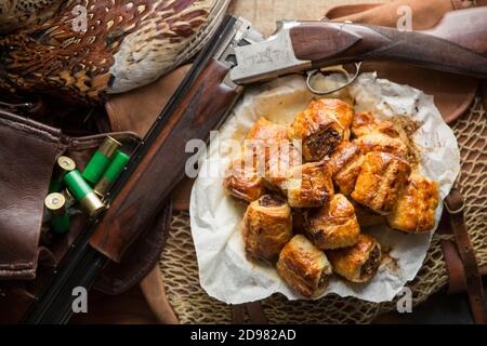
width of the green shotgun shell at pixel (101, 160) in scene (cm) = 2.1
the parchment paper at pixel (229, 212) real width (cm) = 32.5
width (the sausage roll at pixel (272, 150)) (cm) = 4.9
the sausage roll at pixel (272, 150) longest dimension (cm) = 7.5
